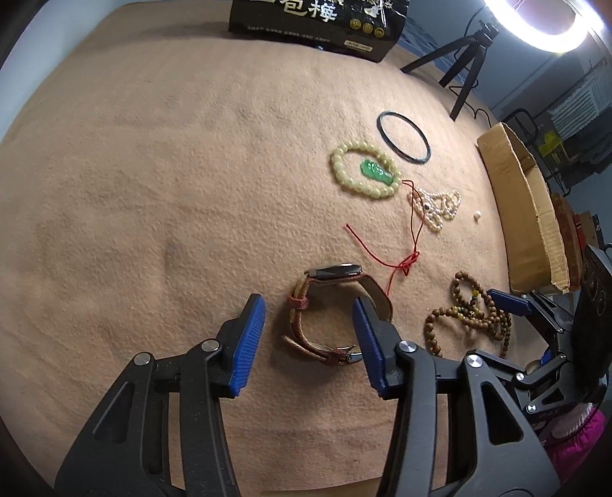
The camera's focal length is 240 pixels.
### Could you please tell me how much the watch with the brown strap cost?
The photo can't show its price.

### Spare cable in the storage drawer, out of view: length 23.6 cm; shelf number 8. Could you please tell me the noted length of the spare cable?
23.6 cm

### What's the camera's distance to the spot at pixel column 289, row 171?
I'd say 15.9 centimetres.

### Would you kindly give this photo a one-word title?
Accessories

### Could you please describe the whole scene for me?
A round-looking table covered in brown, wrinkled material holds a watch with a brown strap, several beaded pieces, a dark ring-shaped band and a green pendant on a red cord. Black gripper fingers with blue tips reach in from the bottom, and another black robotic gripper is at the right. A black box, a small tripod, a bright ring light and an open cardboard box sit around the far and right edges.

